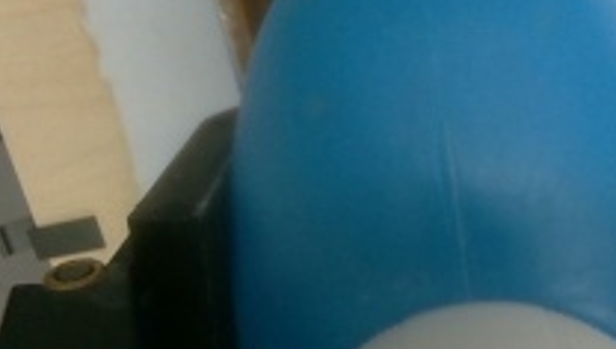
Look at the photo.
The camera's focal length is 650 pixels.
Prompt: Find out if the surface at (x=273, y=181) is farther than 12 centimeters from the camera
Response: No.

